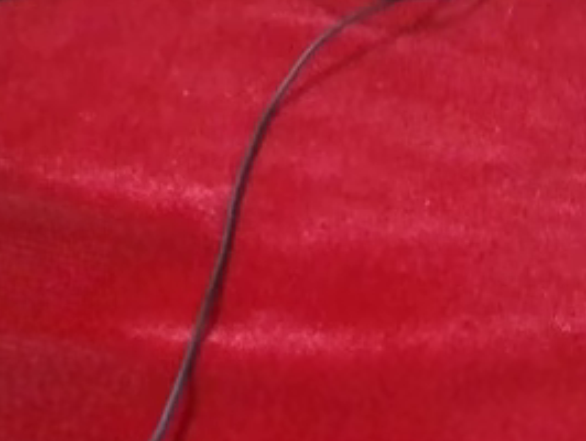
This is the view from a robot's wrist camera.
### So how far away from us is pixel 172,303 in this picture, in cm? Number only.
44.9

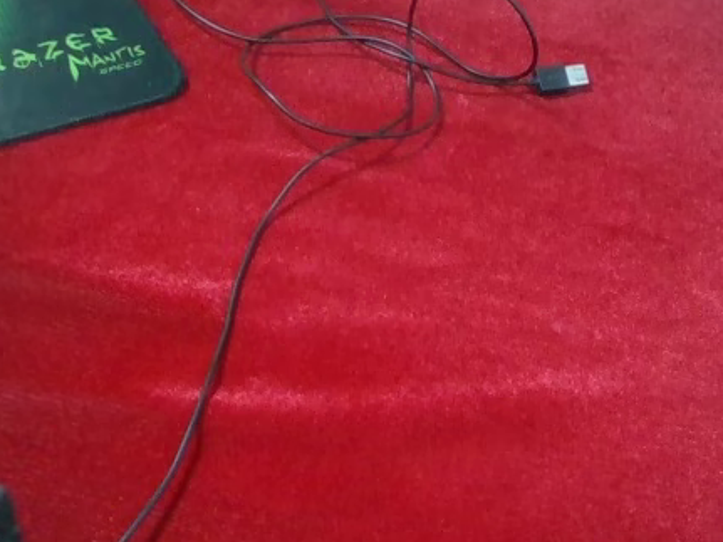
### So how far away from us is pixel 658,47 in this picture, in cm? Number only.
59.6

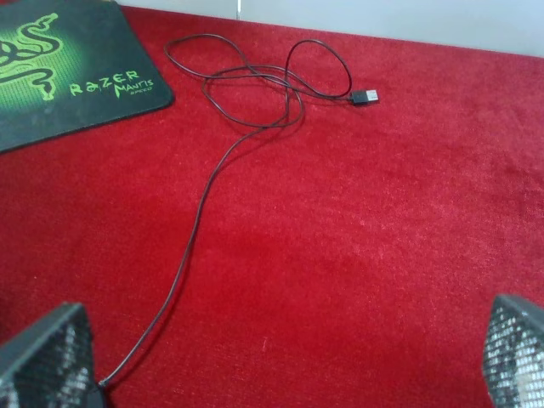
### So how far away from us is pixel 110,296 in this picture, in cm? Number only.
40.0

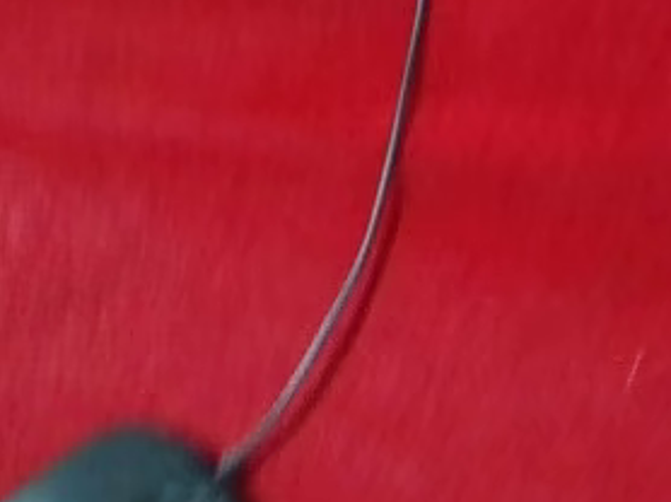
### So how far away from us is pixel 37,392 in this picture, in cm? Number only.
41.9

